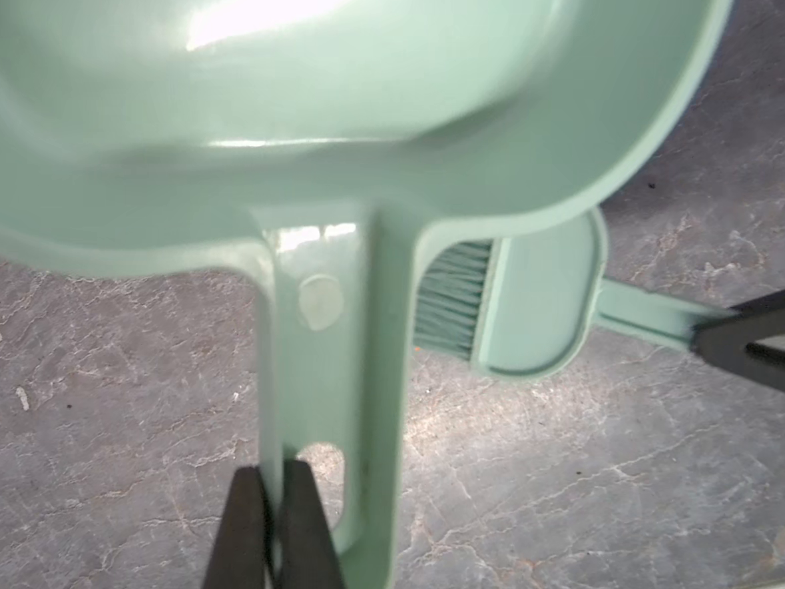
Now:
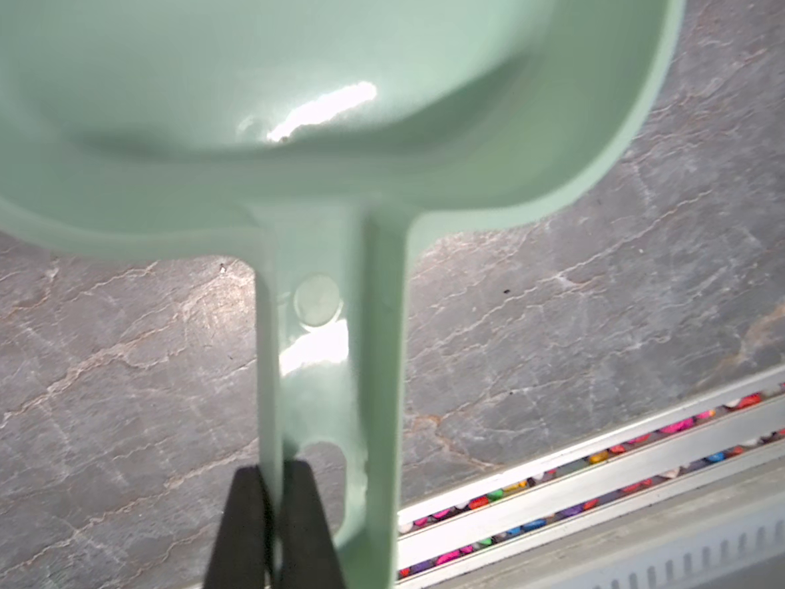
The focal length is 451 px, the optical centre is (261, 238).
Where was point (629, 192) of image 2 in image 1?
[658, 417]
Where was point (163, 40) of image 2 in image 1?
[417, 333]
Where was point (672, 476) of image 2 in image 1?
out of view
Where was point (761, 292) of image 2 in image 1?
[778, 507]
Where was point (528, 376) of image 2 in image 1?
[600, 541]
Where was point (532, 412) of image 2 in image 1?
[606, 574]
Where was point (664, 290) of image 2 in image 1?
[697, 492]
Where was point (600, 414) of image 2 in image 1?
[663, 587]
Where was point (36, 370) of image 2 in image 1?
hidden
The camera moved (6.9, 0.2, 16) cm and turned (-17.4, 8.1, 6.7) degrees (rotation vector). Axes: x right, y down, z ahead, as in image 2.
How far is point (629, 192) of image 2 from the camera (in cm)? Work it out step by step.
Match in image 1: (658, 417)
Lens distortion: small, but non-square pixels can throw off triangulation
Estimated depth: about 19.0 cm
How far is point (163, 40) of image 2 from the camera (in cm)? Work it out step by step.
Match in image 1: (417, 333)
Lens distortion: small, but non-square pixels can throw off triangulation
Estimated depth: about 9.2 cm
